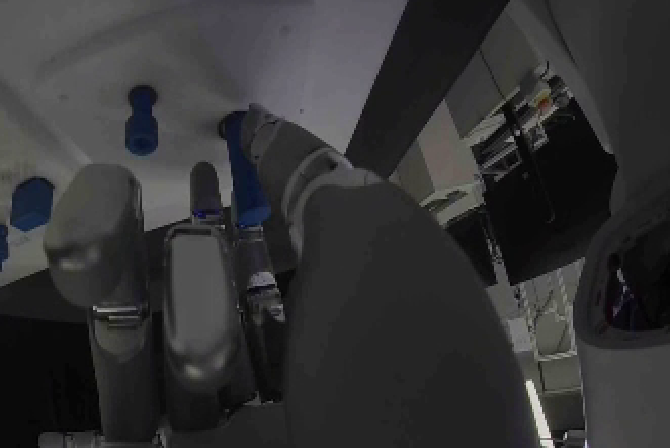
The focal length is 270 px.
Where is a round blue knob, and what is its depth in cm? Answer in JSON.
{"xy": [140, 128], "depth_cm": 8.9}
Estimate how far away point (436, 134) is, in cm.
142.3
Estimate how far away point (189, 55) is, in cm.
9.1
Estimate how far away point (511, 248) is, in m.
0.932
